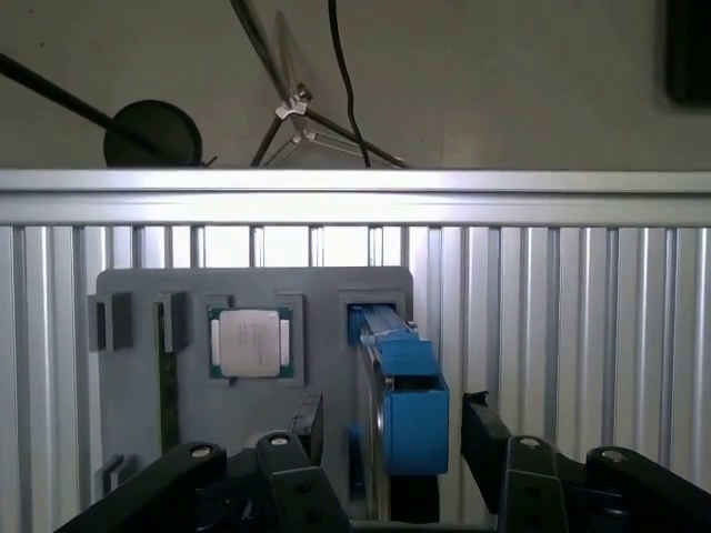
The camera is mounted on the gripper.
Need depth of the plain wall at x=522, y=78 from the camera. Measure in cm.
Looks like 111.1 centimeters.

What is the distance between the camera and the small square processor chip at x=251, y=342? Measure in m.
Approximately 0.277 meters.

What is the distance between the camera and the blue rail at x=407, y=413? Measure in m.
0.141 meters or so.

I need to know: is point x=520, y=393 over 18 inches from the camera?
No

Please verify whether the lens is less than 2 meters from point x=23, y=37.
Yes

